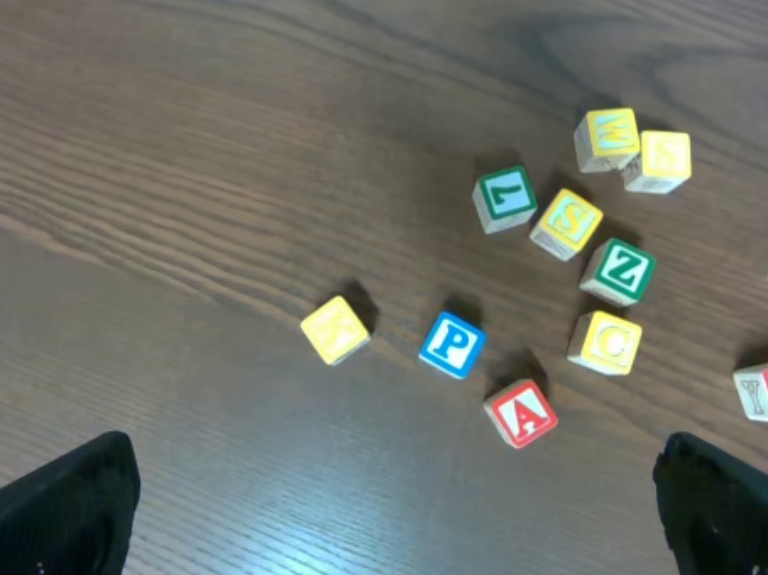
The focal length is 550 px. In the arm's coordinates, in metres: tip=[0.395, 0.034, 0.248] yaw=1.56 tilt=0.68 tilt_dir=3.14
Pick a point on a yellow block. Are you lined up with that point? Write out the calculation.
Yellow block: pixel (611, 124)
Going straight down, the gripper lands at: (392, 417)
Error right in the image ~ 0.138 m
Error up in the image ~ 0.182 m
Image right, in the arm's axes = (cos(yaw), sin(yaw)) = (cos(1.56), sin(1.56)) = (0.011, 1.000)
Image up, in the arm's axes = (-sin(yaw), cos(yaw)) = (-1.000, 0.011)
Move = error right * image right + error up * image up = 0.138 * (0.011, 1.000) + 0.182 * (-1.000, 0.011) = (-0.180, 0.140) m
New position = tip + move = (0.395, 0.034) + (-0.180, 0.140) = (0.215, 0.174) m
Length of the move = sqrt((-0.180)**2 + 0.140**2) = 0.228 m
Lined up (within 0.02 m)? 0.228 >= 0.02, so no
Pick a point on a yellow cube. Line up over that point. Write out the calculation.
Yellow cube: pixel (332, 328)
Going straight down, the gripper lands at: (392, 417)
Error right in the image ~ -0.036 m
Error up in the image ~ 0.052 m
Image right, in the arm's axes = (cos(yaw), sin(yaw)) = (cos(1.56), sin(1.56)) = (0.011, 1.000)
Image up, in the arm's axes = (-sin(yaw), cos(yaw)) = (-1.000, 0.011)
Move = error right * image right + error up * image up = -0.036 * (0.011, 1.000) + 0.052 * (-1.000, 0.011) = (-0.052, -0.035) m
New position = tip + move = (0.395, 0.034) + (-0.052, -0.035) = (0.343, -0.001) m
Length of the move = sqrt((-0.052)**2 + (-0.035)**2) = 0.063 m
Lined up already (within 0.02 m)? 0.063 >= 0.02, so no
